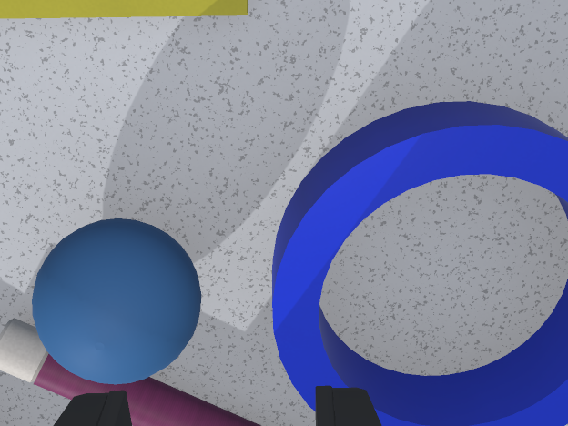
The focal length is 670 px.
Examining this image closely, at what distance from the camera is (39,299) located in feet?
0.53

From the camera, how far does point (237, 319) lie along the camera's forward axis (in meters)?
0.20

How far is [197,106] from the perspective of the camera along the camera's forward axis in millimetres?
178

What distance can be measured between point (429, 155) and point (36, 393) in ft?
0.47

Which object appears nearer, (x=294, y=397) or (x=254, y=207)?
(x=254, y=207)

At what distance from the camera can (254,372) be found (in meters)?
0.21

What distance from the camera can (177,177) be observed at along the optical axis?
186mm

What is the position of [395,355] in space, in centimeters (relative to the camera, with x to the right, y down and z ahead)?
(3.5, 4.4, 20.9)

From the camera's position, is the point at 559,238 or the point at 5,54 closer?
the point at 5,54

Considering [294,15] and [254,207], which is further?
[254,207]

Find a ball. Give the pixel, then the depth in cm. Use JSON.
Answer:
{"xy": [116, 301], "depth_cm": 15.5}

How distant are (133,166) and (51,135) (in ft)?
0.08

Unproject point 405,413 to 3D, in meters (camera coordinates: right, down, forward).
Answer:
(0.035, 0.058, 0.192)

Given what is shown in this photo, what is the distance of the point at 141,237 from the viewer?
0.17 meters

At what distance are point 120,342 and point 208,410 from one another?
6.0 cm

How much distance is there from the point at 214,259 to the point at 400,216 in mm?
55

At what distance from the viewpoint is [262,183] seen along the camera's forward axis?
7.35 inches

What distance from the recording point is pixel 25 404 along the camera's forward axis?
0.703 feet
